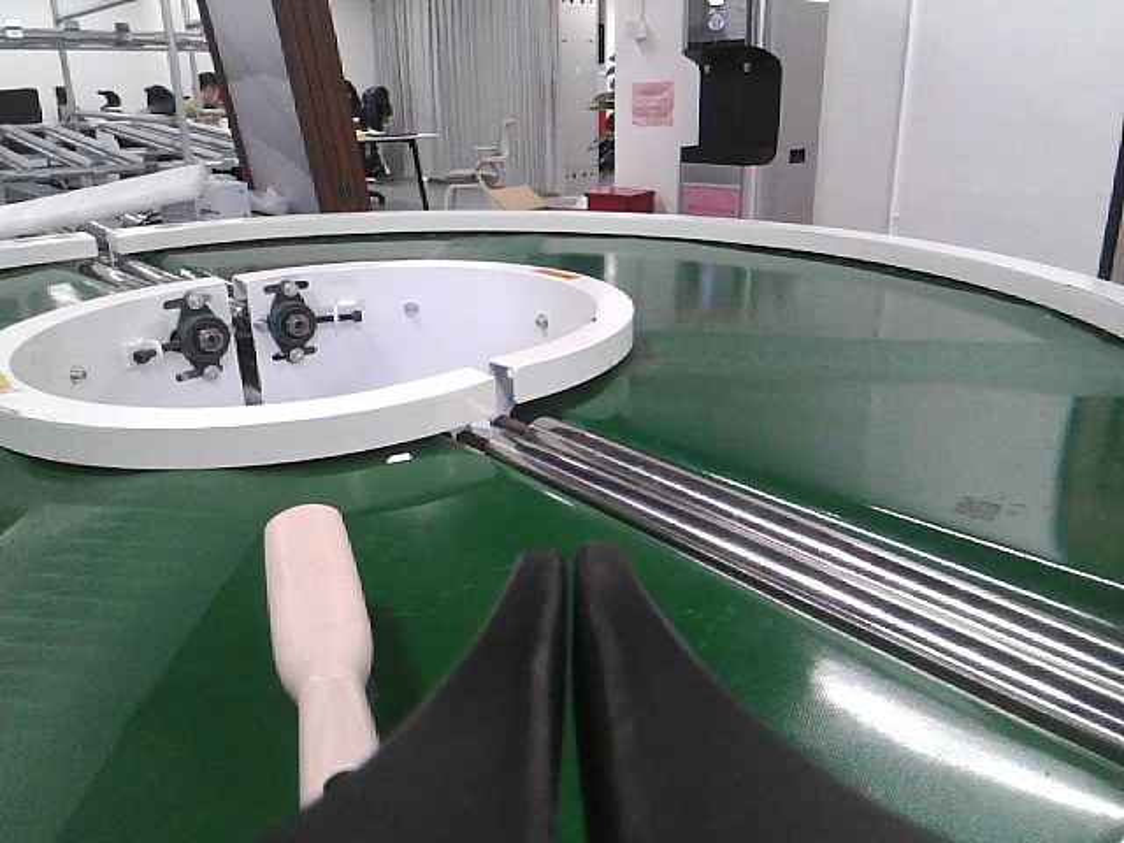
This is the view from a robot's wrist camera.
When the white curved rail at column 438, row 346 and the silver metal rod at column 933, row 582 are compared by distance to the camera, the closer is the silver metal rod.
